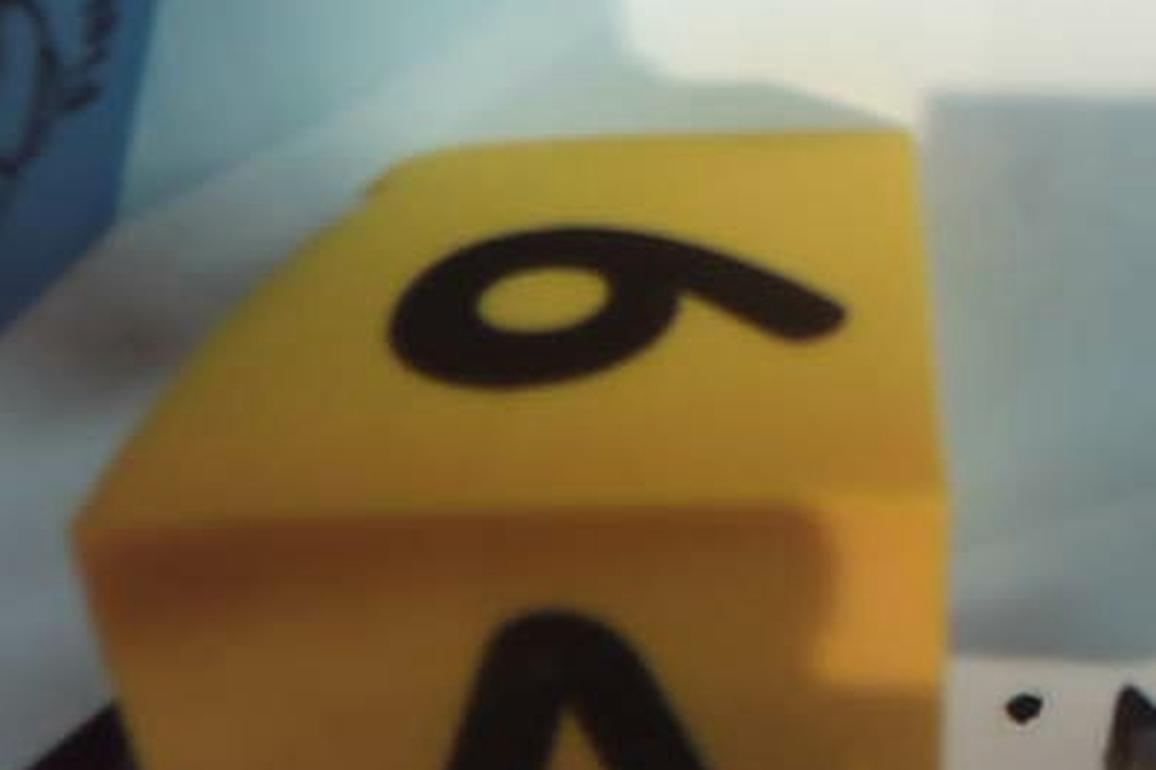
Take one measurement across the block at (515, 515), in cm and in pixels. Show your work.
Real span ≈ 4.9 cm
Opposite edges: (82, 515), (945, 515)
Span in pixels = 945 - 82 = 863 px
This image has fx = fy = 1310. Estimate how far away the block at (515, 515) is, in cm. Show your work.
Depth = focal length · real span / span in pixels = 1310 · 4.9 / 863 = 7.4 cm
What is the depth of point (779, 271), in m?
0.094
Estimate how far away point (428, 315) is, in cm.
9.2
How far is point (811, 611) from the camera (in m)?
0.074
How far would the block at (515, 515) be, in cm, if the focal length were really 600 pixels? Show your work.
Depth = focal length · real span / span in pixels = 600 · 4.9 / 863 = 3.4 cm
